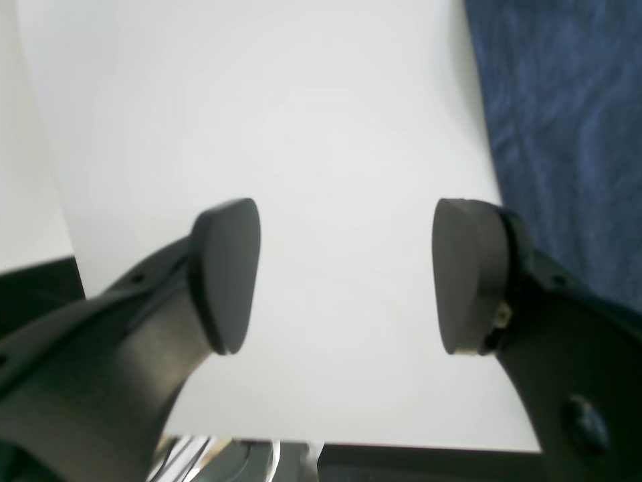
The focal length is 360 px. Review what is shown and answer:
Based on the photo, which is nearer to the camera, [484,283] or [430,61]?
[484,283]

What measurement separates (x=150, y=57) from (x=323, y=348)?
0.231 m

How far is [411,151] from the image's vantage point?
0.208m

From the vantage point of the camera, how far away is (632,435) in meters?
0.052

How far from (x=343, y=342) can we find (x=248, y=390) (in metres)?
0.093

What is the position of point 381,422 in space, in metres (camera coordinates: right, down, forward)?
(0.043, 0.127, 0.249)

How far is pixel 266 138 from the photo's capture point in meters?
0.240

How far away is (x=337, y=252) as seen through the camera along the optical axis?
23.9 cm

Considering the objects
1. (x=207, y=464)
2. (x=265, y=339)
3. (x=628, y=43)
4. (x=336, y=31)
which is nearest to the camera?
(x=628, y=43)

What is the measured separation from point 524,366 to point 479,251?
2.9cm

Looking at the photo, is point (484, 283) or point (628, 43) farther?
point (628, 43)

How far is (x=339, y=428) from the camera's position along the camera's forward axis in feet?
0.862

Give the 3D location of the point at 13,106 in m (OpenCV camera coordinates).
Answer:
(-0.342, -0.150, 0.436)

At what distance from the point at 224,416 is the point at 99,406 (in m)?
0.265

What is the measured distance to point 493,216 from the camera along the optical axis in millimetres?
77

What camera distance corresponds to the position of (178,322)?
81 mm

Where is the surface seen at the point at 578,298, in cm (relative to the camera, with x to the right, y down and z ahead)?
(4.8, 1.1, 6.3)

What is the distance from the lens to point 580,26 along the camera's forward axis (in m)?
0.164

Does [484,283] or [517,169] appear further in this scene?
[517,169]

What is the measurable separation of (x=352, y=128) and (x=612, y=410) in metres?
0.192

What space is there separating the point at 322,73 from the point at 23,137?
414 millimetres

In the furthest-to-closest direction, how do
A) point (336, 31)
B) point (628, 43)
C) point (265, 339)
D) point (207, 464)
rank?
point (207, 464) → point (265, 339) → point (336, 31) → point (628, 43)

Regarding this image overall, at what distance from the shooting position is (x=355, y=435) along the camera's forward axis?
259mm
